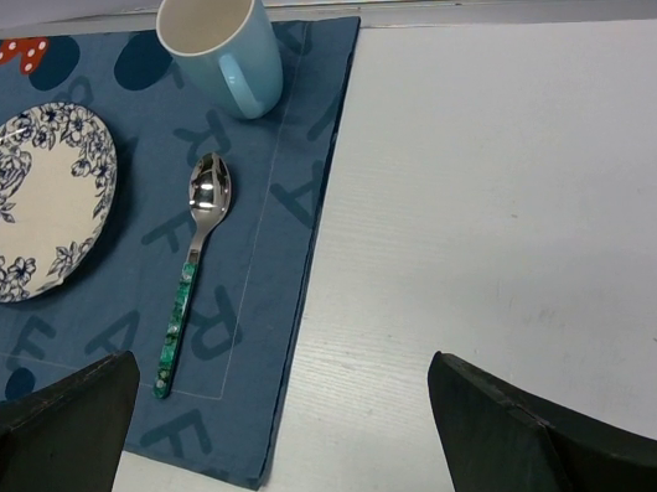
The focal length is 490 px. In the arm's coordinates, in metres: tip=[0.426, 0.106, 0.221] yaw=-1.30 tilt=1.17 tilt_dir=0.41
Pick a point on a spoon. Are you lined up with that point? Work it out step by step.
Spoon: pixel (211, 182)
Going straight down, the gripper lands at: (377, 405)
Error right in the picture: about -0.125 m
Error up in the picture: about 0.186 m
Picture right, in the arm's axes = (cos(yaw), sin(yaw)) = (cos(-1.30), sin(-1.30)) = (0.267, -0.964)
Picture up, in the arm's axes = (-sin(yaw), cos(yaw)) = (0.964, 0.267)
Move = error right * picture right + error up * picture up = -0.125 * (0.267, -0.964) + 0.186 * (0.964, 0.267) = (0.146, 0.170) m
New position = tip + move = (0.426, 0.106) + (0.146, 0.170) = (0.572, 0.276) m
Distance to move = sqrt(0.146^2 + 0.170^2) = 0.224 m
Lined up (within 0.02 m)? 0.224 >= 0.02, so no
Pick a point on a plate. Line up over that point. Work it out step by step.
Plate: pixel (31, 201)
Going straight down, the gripper lands at: (377, 405)
Error right in the picture: about -0.338 m
Error up in the picture: about 0.211 m
Picture right, in the arm's axes = (cos(yaw), sin(yaw)) = (cos(-1.30), sin(-1.30)) = (0.267, -0.964)
Picture up, in the arm's axes = (-sin(yaw), cos(yaw)) = (0.964, 0.267)
Move = error right * picture right + error up * picture up = -0.338 * (0.267, -0.964) + 0.211 * (0.964, 0.267) = (0.113, 0.382) m
New position = tip + move = (0.426, 0.106) + (0.113, 0.382) = (0.539, 0.488) m
Distance to move = sqrt(0.113^2 + 0.382^2) = 0.398 m
Lined up to begin with (within 0.02 m)? 0.398 >= 0.02, so no
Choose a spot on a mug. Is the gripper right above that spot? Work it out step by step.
Mug: pixel (238, 77)
Going straight down, the gripper lands at: (377, 405)
Error right in the picture: about -0.072 m
Error up in the picture: about 0.224 m
Picture right, in the arm's axes = (cos(yaw), sin(yaw)) = (cos(-1.30), sin(-1.30)) = (0.267, -0.964)
Picture up, in the arm's axes = (-sin(yaw), cos(yaw)) = (0.964, 0.267)
Move = error right * picture right + error up * picture up = -0.072 * (0.267, -0.964) + 0.224 * (0.964, 0.267) = (0.197, 0.129) m
New position = tip + move = (0.426, 0.106) + (0.197, 0.129) = (0.623, 0.235) m
Distance to move = sqrt(0.197^2 + 0.129^2) = 0.235 m
Lined up (within 0.02 m)? 0.235 >= 0.02, so no
